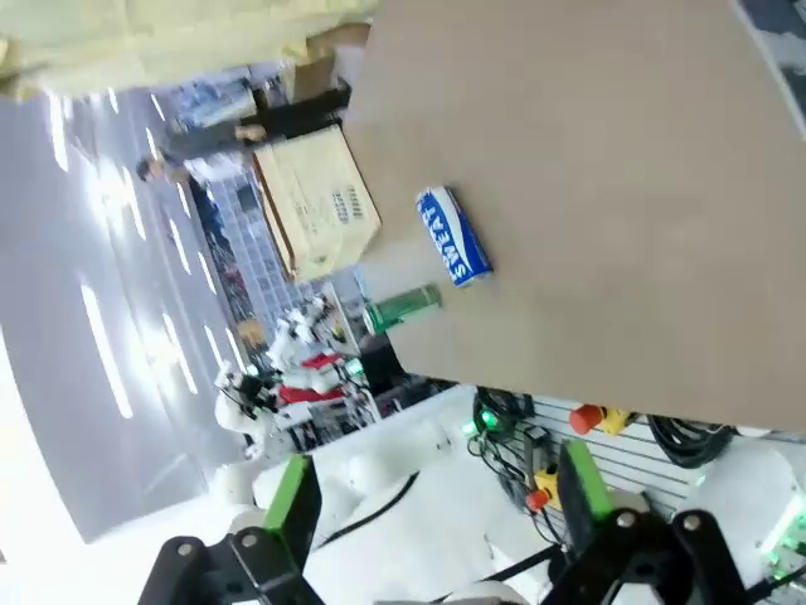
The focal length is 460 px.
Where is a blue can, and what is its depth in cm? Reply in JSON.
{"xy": [448, 227], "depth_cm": 55.1}
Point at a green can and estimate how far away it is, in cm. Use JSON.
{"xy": [384, 314], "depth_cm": 72.6}
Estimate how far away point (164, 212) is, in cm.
427.0
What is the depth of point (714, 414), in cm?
30.0
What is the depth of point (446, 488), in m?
1.775
